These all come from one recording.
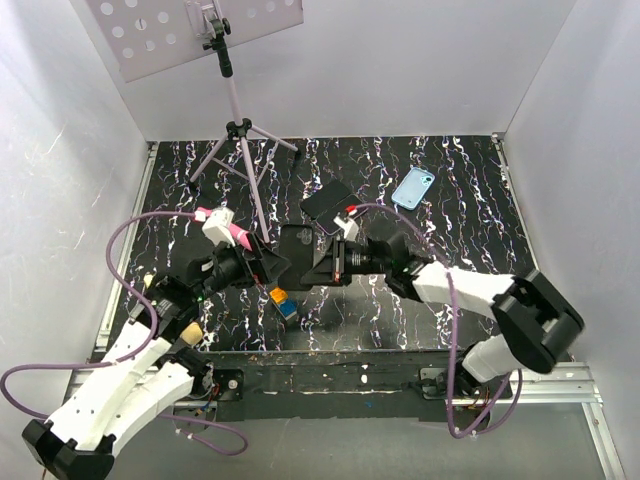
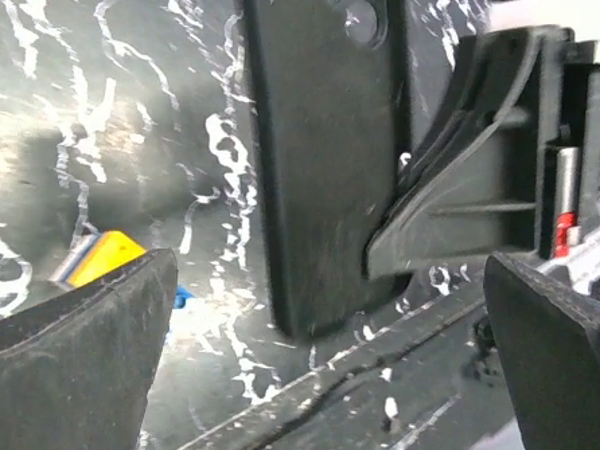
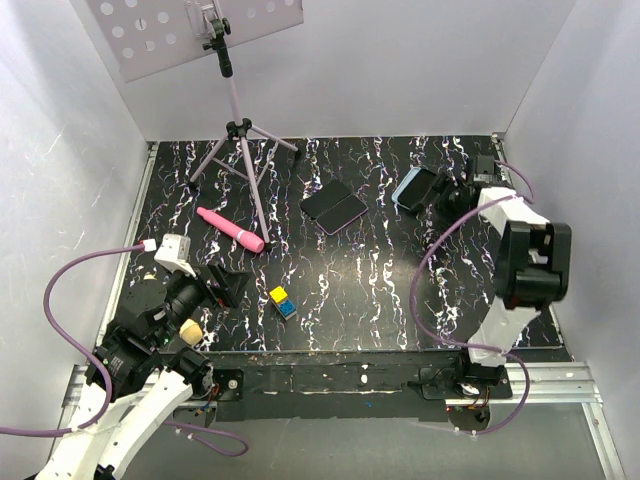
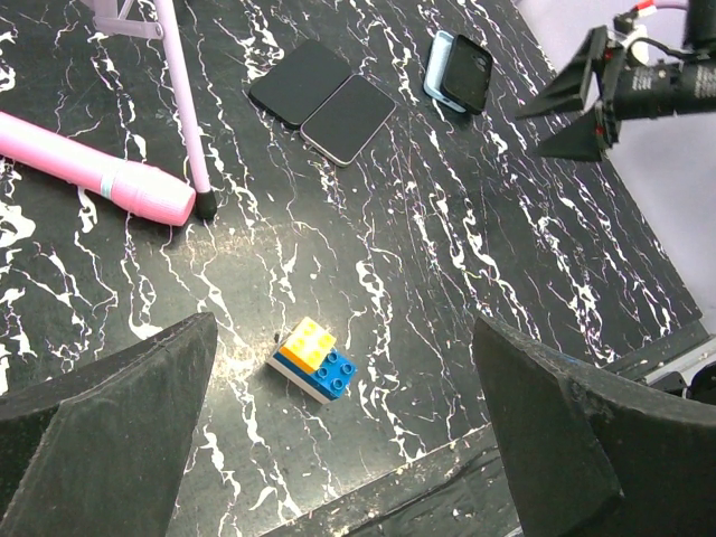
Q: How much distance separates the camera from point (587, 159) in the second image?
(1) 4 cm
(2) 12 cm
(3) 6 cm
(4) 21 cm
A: 4
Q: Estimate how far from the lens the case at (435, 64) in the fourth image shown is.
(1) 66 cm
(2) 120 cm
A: 1
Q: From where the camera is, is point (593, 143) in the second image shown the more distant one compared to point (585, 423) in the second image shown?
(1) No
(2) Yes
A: 2
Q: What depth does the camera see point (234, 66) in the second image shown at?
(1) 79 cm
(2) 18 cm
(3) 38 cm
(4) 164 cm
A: 3
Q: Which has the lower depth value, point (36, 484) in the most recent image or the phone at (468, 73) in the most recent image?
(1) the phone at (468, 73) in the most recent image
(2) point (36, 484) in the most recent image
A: 2
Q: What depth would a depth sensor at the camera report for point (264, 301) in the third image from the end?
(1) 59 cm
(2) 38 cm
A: 2
